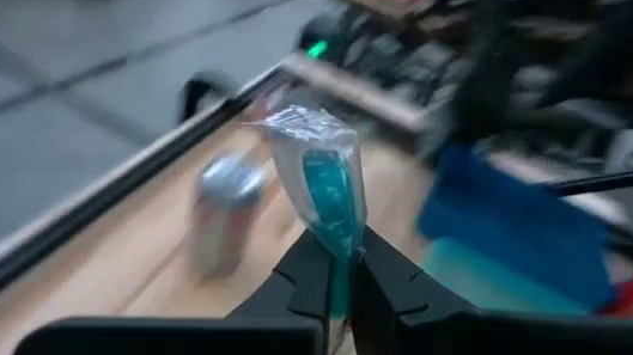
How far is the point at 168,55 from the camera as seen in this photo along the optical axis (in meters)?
2.562

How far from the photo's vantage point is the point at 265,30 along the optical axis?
339.8 centimetres

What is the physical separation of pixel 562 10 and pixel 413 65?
2.714 m

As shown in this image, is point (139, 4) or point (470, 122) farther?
point (139, 4)

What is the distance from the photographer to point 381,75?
108.48 inches

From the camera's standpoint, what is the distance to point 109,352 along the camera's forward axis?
34 mm

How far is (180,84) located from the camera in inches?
91.95

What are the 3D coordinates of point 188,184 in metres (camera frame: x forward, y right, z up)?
(0.501, -0.168, -0.009)

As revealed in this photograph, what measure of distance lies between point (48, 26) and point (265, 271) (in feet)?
9.125

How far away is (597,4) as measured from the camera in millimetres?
269

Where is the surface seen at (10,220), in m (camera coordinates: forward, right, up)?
(1.317, -1.084, -0.153)

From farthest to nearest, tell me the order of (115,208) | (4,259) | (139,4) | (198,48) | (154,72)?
(139,4), (198,48), (154,72), (115,208), (4,259)

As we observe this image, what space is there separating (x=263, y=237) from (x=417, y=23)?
57.50 inches

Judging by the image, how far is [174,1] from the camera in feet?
10.743

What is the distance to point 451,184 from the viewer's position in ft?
2.242

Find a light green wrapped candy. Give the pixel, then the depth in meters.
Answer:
(327, 184), 0.094 meters

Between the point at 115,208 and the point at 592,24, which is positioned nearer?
the point at 592,24

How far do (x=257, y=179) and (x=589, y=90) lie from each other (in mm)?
266
